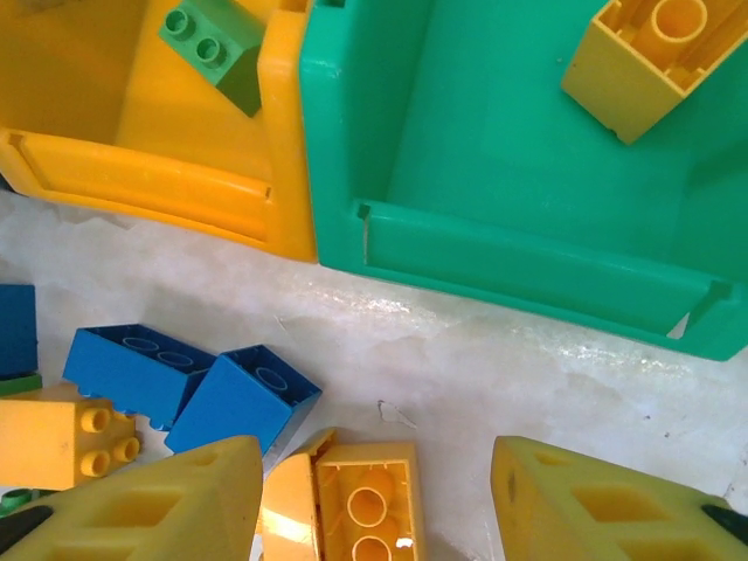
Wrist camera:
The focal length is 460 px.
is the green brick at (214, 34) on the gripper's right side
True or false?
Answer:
false
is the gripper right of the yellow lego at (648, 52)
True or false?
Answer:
false
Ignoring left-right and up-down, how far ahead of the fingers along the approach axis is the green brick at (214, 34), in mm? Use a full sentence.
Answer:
The green brick at (214, 34) lies ahead of the gripper tips, along the gripper axis, by 109 mm.
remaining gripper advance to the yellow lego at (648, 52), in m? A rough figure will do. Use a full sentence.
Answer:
The remaining forward travel before the fingers are even with the yellow lego at (648, 52) is 0.07 m.
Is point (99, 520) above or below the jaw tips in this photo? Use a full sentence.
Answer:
Point (99, 520) appears below the jaw tips in the photo.
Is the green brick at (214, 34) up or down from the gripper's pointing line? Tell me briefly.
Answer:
It's up in the gripper's frame.
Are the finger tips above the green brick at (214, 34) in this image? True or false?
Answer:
False.
